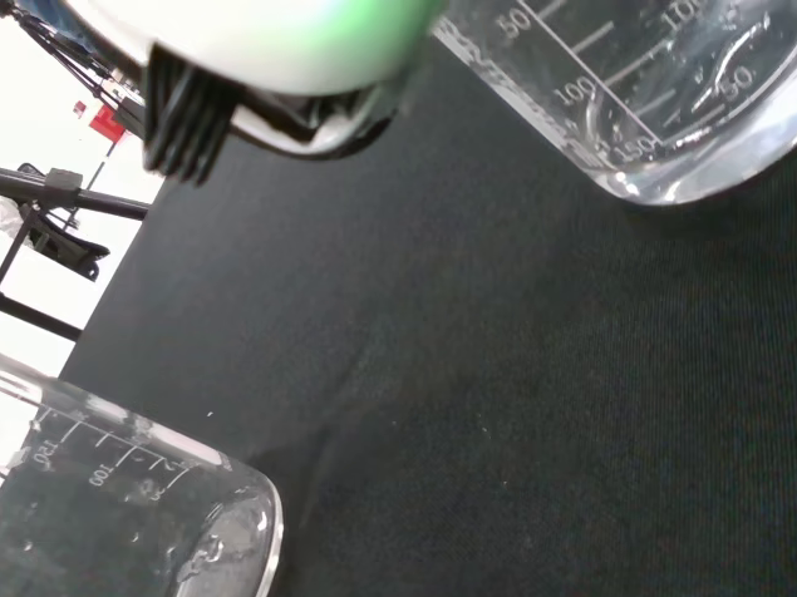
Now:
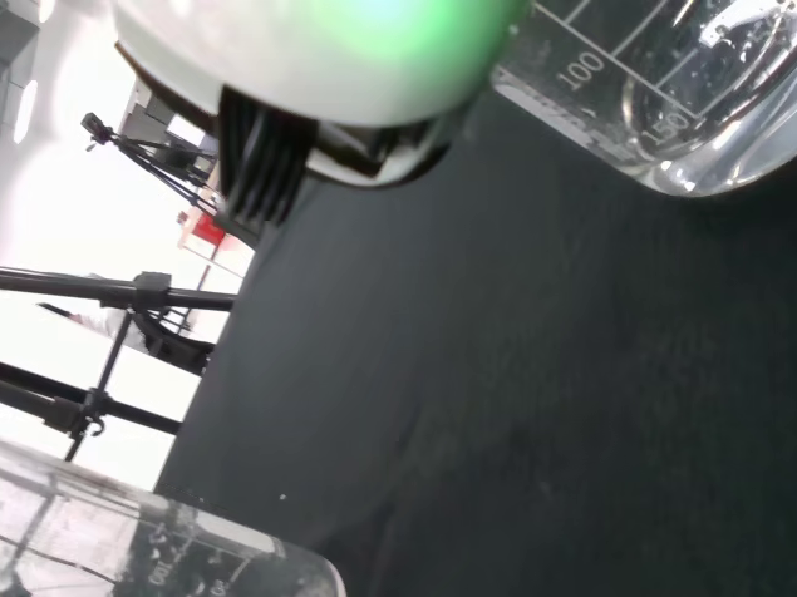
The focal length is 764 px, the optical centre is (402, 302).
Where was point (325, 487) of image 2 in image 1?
[259, 408]
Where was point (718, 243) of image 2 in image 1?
[656, 247]
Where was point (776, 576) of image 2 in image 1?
[673, 514]
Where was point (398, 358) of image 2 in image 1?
[342, 299]
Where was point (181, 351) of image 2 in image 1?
[68, 250]
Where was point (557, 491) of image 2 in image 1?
[495, 433]
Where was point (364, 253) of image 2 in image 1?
[307, 191]
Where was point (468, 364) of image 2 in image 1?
[416, 315]
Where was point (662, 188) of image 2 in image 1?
[617, 193]
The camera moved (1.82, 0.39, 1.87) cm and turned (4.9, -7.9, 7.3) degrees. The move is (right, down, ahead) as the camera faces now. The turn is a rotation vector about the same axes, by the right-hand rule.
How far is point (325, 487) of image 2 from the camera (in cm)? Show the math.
Same point in image 1: (259, 408)
Lens distortion: small
Corrected for the turn = (259, 408) rotated by (-4.9, 7.9, -7.3) degrees = (383, 484)
Parallax in x = 383 - 325 = 58 px
Pixels from centre = 383 - 402 = -19 px
Depth = (focal length × move right - pixels from centre × move ahead) / parallax = (764 × 1.82 - (-19) × 1.87) / 58 = (1390.48 - (-35.53)) / 58 = 1426.01 / 58 = 24.6 cm
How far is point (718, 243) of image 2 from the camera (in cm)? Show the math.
Same point in image 1: (656, 247)
Lens distortion: small
Corrected for the turn = (656, 247) rotated by (-4.9, 7.9, -7.3) degrees = (772, 271)
Parallax in x = 772 - 718 = 54 px
Pixels from centre = 772 - 402 = 370 px
Depth = (focal length × move right - pixels from centre × move ahead) / parallax = (764 × 1.82 - 370 × 1.87) / 54 = (1390.48 - 691.9) / 54 = 698.58 / 54 = 12.9 cm
